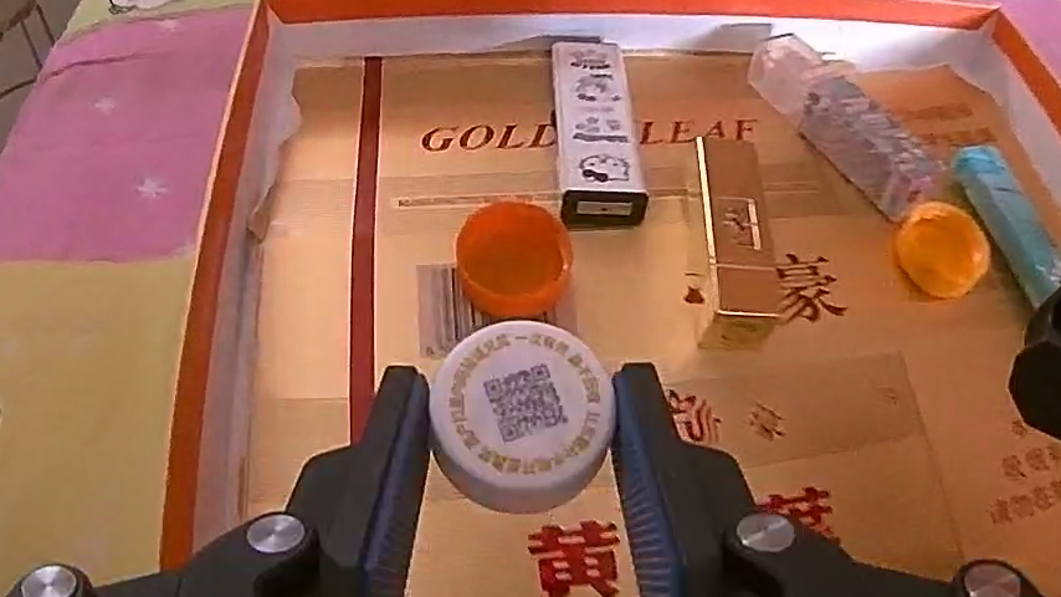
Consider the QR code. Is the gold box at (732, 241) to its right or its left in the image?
right

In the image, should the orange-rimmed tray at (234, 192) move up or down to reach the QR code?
down

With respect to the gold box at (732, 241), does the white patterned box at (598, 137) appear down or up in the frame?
up

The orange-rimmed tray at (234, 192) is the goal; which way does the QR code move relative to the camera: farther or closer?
farther

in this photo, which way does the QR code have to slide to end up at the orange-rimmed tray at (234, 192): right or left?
left

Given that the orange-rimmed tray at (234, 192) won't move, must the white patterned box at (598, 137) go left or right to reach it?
left

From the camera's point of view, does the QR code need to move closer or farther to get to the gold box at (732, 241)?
farther

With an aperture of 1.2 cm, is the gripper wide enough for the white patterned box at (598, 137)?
No

